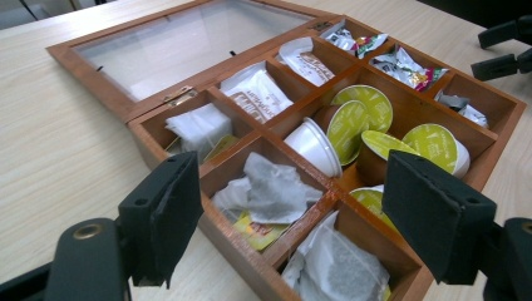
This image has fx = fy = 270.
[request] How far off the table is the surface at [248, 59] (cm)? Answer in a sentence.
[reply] The surface at [248, 59] is 4.9 cm above the table.
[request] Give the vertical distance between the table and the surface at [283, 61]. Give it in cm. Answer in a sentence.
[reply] Measured up from the table, the surface at [283, 61] is at 5.0 cm.
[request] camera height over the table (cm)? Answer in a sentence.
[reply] The lens's height over the table is 19.1 cm.
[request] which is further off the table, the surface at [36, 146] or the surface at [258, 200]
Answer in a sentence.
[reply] Of the surface at [36, 146] and the surface at [258, 200], the surface at [258, 200] is higher.
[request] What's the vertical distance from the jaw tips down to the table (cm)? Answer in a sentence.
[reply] The tool tip's height over the table is 9.8 cm.
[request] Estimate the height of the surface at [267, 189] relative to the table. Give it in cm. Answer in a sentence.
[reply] Relative to the table, the height of the surface at [267, 189] is 4.7 cm.
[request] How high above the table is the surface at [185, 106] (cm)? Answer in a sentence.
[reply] Measured up from the table, the surface at [185, 106] is at 4.6 cm.
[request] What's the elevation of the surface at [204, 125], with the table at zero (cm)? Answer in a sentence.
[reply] Measured up from the table, the surface at [204, 125] is at 4.4 cm.
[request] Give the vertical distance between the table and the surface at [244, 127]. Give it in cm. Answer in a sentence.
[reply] The surface at [244, 127] is 4.4 cm above the table.
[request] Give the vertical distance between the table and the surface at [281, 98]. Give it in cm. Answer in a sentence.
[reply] Measured up from the table, the surface at [281, 98] is at 3.6 cm.
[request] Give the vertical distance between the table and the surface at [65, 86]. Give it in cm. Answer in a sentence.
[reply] Measured up from the table, the surface at [65, 86] is at 0.0 cm.
